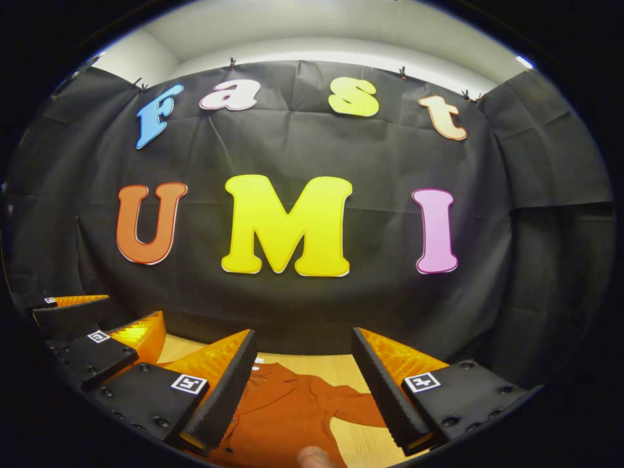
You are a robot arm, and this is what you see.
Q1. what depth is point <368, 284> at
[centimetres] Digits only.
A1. 61.8

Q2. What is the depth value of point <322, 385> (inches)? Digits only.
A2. 17.4

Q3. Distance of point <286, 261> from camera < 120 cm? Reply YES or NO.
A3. YES.

